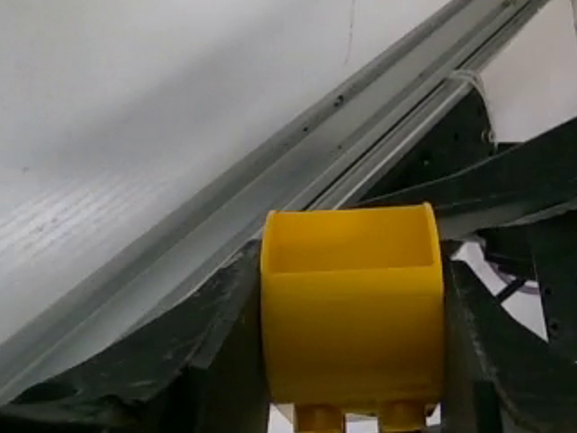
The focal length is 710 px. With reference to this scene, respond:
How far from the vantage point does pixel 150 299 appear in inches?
15.36

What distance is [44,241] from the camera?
0.337m

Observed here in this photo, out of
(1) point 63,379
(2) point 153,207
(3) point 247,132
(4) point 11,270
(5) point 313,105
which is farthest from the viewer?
(5) point 313,105

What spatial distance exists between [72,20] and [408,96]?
276 mm

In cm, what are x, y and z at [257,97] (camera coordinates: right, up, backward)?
(-1.7, 6.9, -41.3)

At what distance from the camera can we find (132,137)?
0.360m

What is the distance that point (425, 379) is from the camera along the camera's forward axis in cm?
12.9

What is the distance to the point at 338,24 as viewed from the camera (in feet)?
1.482

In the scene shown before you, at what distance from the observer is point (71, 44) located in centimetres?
33.3

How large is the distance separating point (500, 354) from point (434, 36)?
49.8 cm

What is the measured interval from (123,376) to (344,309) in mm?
51

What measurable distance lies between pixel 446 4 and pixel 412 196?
422mm

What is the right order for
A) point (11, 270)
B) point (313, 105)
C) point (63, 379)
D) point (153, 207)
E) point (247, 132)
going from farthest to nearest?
point (313, 105) → point (247, 132) → point (153, 207) → point (11, 270) → point (63, 379)

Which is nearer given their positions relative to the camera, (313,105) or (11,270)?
(11,270)

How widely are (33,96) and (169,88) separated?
0.070 m

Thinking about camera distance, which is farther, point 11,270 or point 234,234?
point 234,234

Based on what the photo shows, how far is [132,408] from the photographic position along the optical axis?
0.225 feet

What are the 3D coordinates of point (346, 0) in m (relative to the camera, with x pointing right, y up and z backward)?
(0.038, 0.140, -0.453)

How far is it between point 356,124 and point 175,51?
16.6 cm

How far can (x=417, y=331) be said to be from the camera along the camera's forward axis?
126 mm

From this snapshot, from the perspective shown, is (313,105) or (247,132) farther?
(313,105)

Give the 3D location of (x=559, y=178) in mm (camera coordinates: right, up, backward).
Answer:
(57, 8, -142)

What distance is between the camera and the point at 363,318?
0.126 meters
